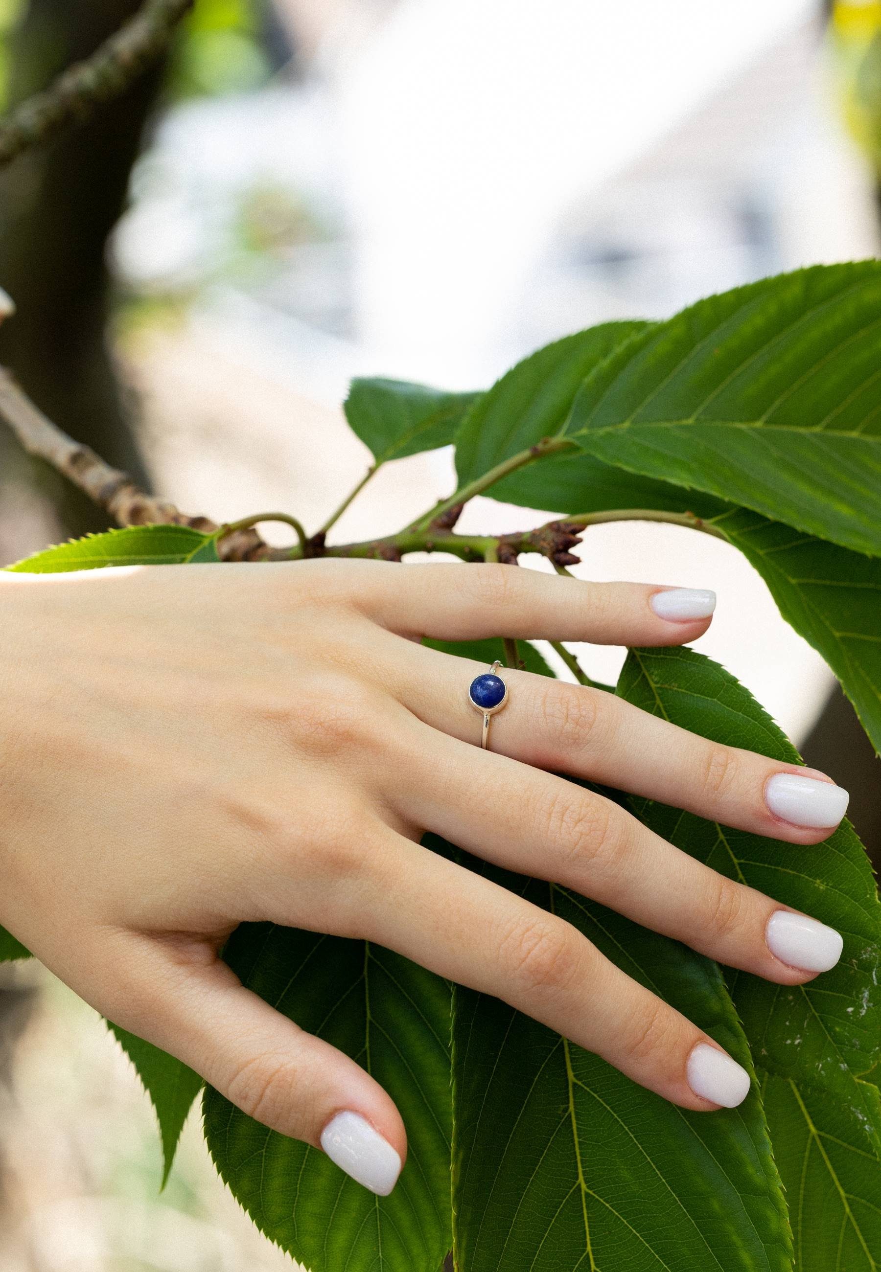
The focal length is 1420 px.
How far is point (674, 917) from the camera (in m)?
0.256
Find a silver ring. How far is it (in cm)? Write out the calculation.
Location: (488, 697)
Edge pixels: (483, 748), (497, 658)
Size in the image = sqrt((497 - 483)^2 + (748 - 658)^2) = 91 px
Actual size ≈ 1.7 cm
Distance = focal length * actual size / size in the image = 1420 * 1.7 / 91 = 26.5 cm
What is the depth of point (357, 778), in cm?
25.8
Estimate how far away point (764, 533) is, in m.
0.286
